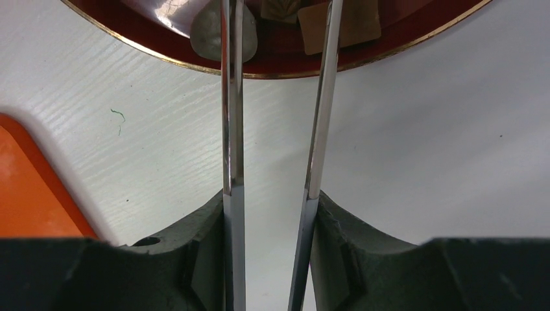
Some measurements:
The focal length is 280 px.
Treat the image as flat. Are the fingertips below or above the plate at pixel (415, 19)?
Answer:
below
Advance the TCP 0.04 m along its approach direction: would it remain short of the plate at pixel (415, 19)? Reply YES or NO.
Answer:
YES
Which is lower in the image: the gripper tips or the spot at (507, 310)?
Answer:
the spot at (507, 310)
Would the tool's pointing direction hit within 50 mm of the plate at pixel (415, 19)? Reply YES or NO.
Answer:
NO
